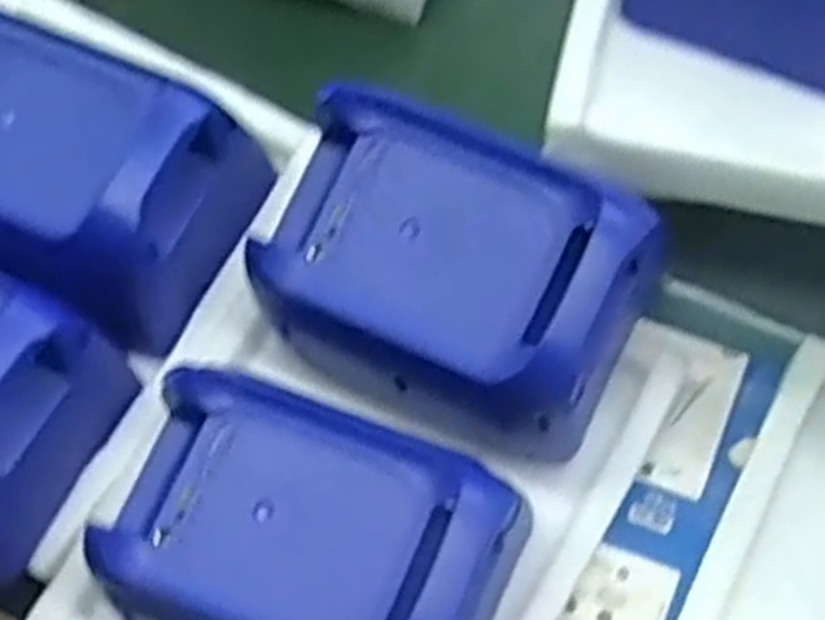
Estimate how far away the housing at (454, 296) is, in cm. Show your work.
Endpoints: (294, 189), (623, 349)
Actual size ≈ 21.8 cm
Size in the image = √((623 - 294)² + (349 - 189)²) = 366 px
Focal length ≈ 1110 px
Distance from the camera = focal length · actual size / size in the image = 1110 · 21.8 / 366 = 66.1 cm
